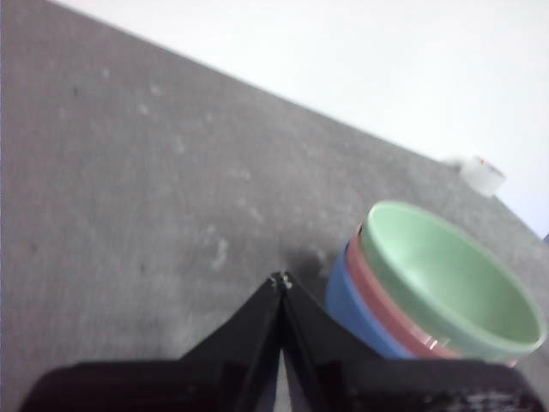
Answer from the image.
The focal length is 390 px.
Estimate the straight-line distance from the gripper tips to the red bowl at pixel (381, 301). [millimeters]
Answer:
Approximately 139 mm.
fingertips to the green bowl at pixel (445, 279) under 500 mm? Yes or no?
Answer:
Yes.
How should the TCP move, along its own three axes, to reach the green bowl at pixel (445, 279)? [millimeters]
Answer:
Right 154 mm, then down 120 mm, then forward 204 mm.
